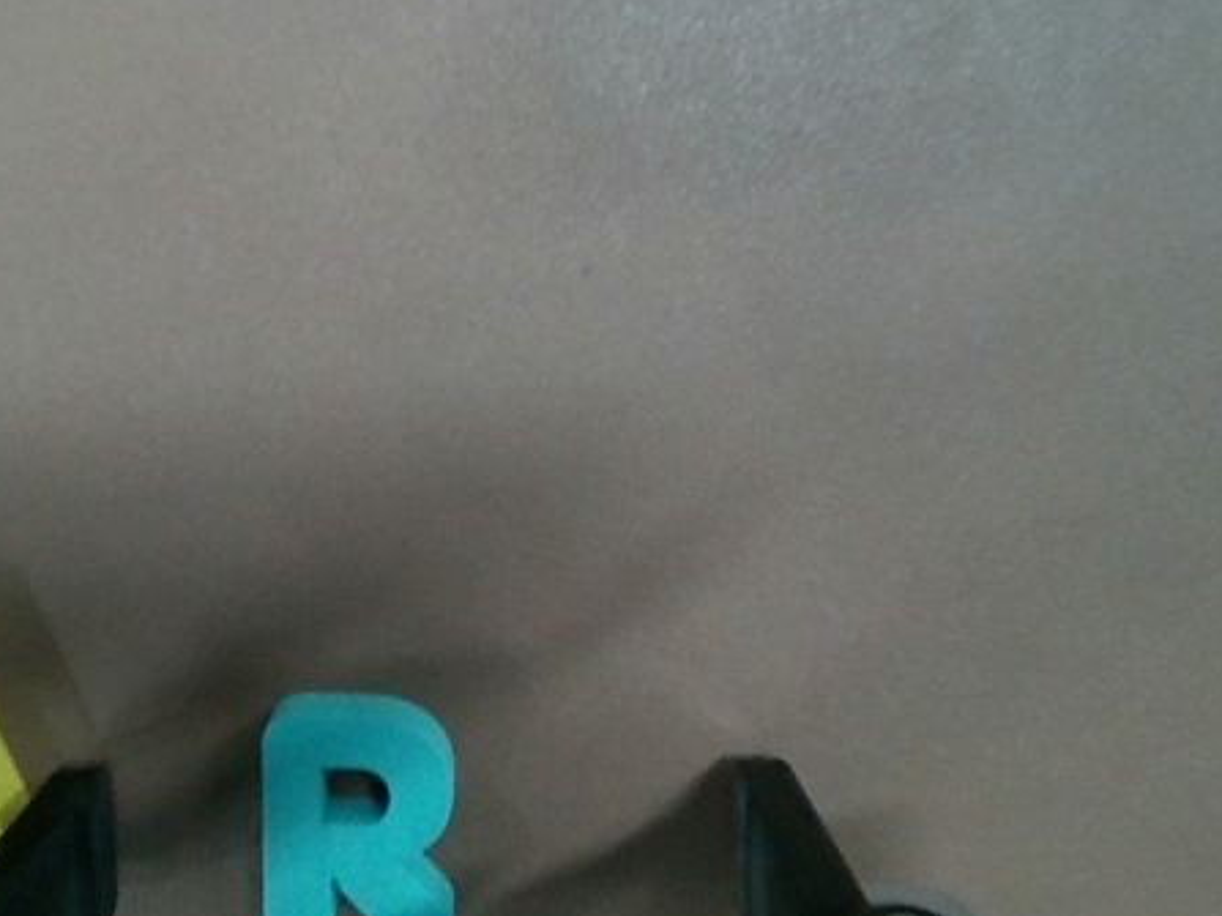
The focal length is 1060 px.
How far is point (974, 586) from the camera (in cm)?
14.3
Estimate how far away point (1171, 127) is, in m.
0.134
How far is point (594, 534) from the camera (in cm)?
14.3
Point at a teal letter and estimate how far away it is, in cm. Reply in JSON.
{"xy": [334, 846], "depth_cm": 14.0}
